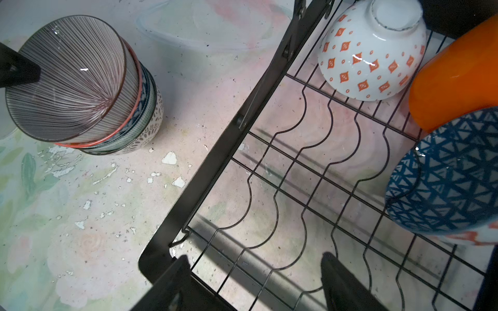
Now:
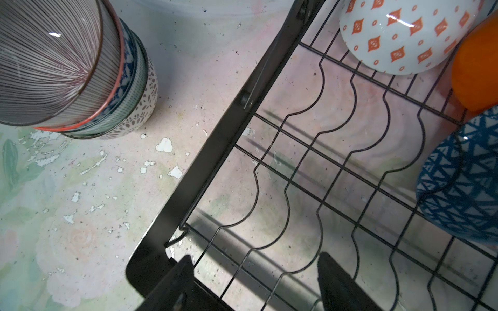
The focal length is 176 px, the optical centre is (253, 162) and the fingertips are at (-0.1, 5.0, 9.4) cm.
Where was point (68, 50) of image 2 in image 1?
[93, 83]
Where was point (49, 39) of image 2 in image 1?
[78, 76]
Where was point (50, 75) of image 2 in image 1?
[77, 104]
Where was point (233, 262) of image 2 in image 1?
[230, 262]
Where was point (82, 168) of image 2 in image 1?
[94, 179]
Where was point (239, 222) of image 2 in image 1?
[233, 225]
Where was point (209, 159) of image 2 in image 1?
[209, 170]
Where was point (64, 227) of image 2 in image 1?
[75, 232]
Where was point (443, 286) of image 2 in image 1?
[413, 281]
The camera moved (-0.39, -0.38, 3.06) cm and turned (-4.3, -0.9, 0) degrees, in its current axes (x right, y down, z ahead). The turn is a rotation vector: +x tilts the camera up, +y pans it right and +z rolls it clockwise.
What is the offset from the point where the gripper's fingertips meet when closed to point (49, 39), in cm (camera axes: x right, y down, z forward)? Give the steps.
Match in image 1: (78, 76)
Lens distortion: small
Without the rotation = (78, 76) rotated by (4.3, 0.9, 0) degrees = (77, 61)
Parallax in x = 77 - 49 = 28 px
Pixels from centre = 77 - 253 = -176 px
Depth = (focal length · move right - pixels from centre · move ahead) / parallax = (176 · (-0.39) - (-176) · 3.06) / 28 = (-68.64 - (-538.56)) / 28 = 469.92 / 28 = 16.8 cm
Right of the camera ≈ -19.4 cm
Down from the camera ≈ -11.0 cm
Offset = (right, down, depth) - fingertips = (-19.4, -11.0, 16.8) - (-0.1, 5.0, 9.4) = (-19.3, -16.0, 7.4) cm
Between the fingers? no
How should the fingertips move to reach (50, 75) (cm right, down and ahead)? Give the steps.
Match in image 1: (77, 104)
Lens distortion: small
Without the rotation = (77, 104) rotated by (4.3, 0.9, 0) degrees = (78, 90)
Parallax in x = 78 - 50 = 28 px
Pixels from centre = 78 - 253 = -175 px
Depth = (focal length · move right - pixels from centre · move ahead) / parallax = (176 · (-0.39) - (-175) · 3.06) / 28 = (-68.64 - (-535.5)) / 28 = 466.86 / 28 = 16.7 cm
Right of the camera ≈ -19.3 cm
Down from the camera ≈ -7.7 cm
Offset = (right, down, depth) - fingertips = (-19.3, -7.7, 16.7) - (-0.1, 5.0, 9.4) = (-19.2, -12.7, 7.3) cm
Between the fingers? no
